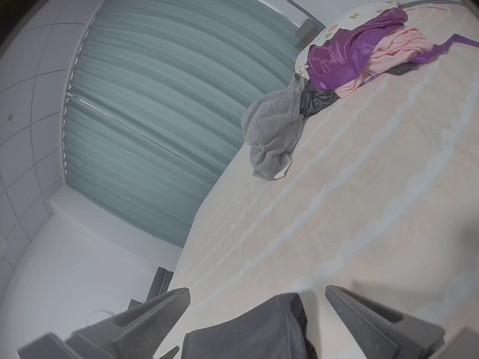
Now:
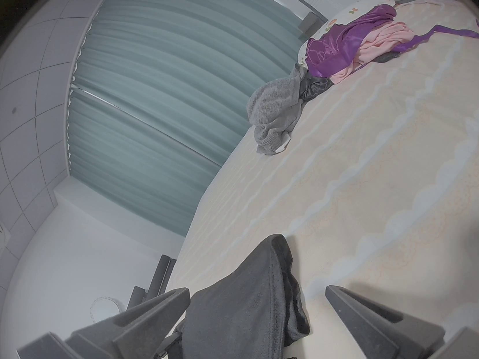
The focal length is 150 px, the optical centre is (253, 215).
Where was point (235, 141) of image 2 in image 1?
[232, 154]
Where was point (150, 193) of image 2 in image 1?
[147, 205]
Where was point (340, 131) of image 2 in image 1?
[355, 163]
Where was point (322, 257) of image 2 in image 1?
[328, 343]
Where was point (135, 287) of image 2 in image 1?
[132, 301]
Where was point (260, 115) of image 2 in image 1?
[257, 134]
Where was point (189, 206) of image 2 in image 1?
[186, 219]
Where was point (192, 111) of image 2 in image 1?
[188, 123]
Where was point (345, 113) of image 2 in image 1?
[359, 138]
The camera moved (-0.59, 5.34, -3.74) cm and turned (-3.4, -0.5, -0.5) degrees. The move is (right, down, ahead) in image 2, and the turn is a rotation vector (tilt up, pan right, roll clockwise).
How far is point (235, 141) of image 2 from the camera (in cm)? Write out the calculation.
Match in image 1: (232, 154)
Lens distortion: too large to triangulate
Estimated depth ≈ 149.1 cm
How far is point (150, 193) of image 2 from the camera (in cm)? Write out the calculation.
Match in image 1: (147, 205)
Lens distortion: too large to triangulate
Estimated depth ≈ 195.4 cm
